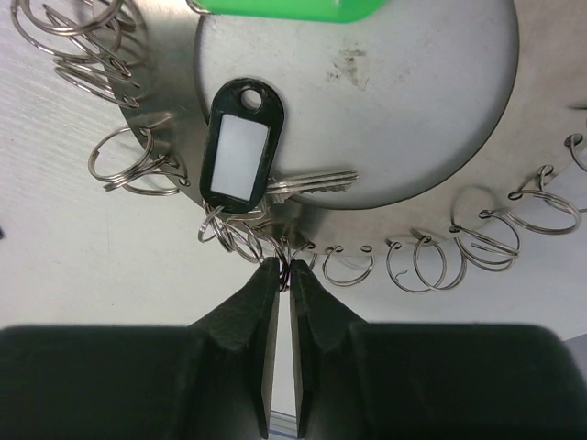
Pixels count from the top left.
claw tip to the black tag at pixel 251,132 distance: 0.059 m
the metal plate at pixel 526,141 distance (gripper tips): 0.094 m
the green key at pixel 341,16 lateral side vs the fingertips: right
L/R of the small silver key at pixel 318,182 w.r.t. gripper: right
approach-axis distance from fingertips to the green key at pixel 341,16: 0.008 m
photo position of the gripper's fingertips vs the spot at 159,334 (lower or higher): higher
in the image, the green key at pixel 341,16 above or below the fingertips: above
